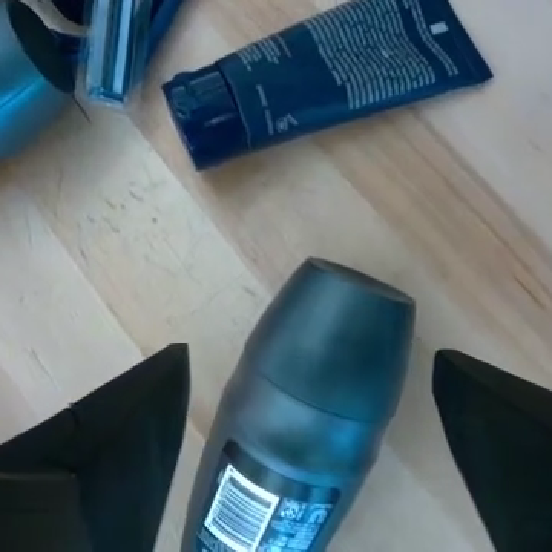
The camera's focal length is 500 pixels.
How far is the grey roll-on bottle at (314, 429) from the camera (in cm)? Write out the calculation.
True size ≈ 4.2 cm
Edge pixels: (224, 392), (376, 455)
Apparent size = √((376 − 224)² + (455 − 392)²) = 165 px
Distance = focal length × true size ÷ apparent size = 500 × 4.2 ÷ 165 = 12.7 cm
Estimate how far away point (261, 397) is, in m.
0.12
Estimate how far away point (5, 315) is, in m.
0.17
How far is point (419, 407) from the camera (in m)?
0.16
